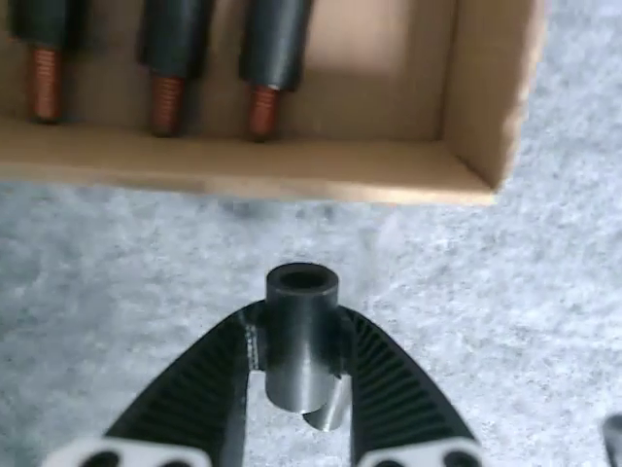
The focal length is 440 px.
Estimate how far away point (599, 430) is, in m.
0.189
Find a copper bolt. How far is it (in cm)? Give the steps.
Position in the image: (167, 88)
Opposite edges: (166, 136), (168, 77)
Size in pixels = √((168 − 166)² + (136 − 77)²) = 59 px
Physical size ≈ 1.7 cm
Depth = focal length × physical size / size in pixels = 440 × 1.7 / 59 = 12.7 cm
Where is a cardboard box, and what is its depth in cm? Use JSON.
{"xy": [404, 112], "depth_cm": 14.1}
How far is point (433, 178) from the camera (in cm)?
10.6
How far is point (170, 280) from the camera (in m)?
0.165
